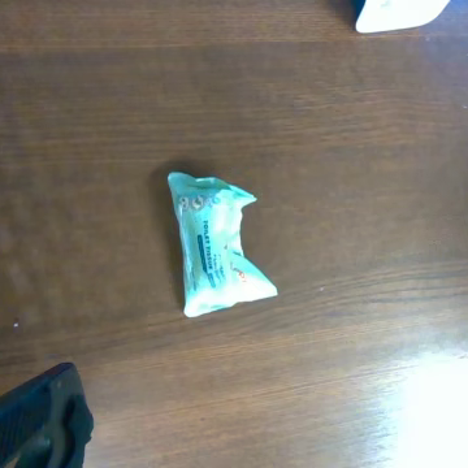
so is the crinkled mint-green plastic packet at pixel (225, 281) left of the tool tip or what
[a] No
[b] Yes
[b]
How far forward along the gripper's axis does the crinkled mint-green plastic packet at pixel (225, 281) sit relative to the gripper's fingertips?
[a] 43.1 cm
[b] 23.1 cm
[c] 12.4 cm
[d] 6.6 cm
[b]
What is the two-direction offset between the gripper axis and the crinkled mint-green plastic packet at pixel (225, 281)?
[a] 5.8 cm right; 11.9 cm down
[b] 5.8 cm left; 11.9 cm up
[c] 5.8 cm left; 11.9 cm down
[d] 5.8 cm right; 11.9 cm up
[c]
